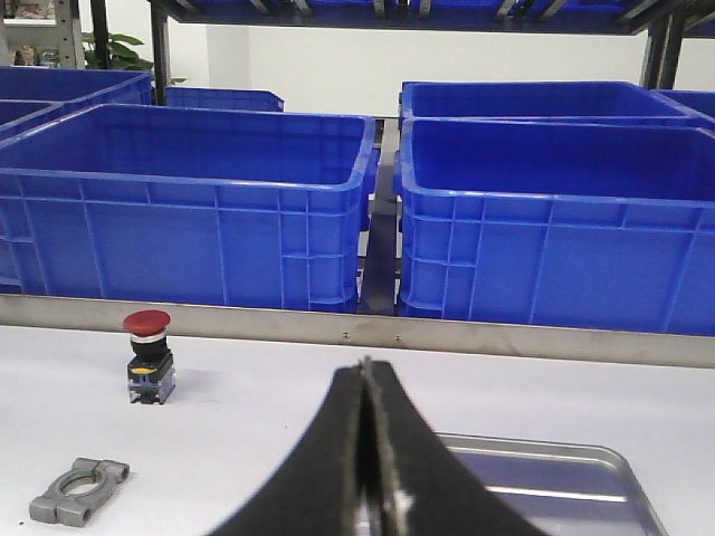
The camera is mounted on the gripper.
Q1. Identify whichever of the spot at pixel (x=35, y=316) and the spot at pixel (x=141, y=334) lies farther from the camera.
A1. spot at pixel (x=35, y=316)

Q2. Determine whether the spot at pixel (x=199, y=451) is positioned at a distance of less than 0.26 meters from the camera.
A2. no

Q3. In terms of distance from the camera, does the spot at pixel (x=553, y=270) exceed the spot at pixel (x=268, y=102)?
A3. no

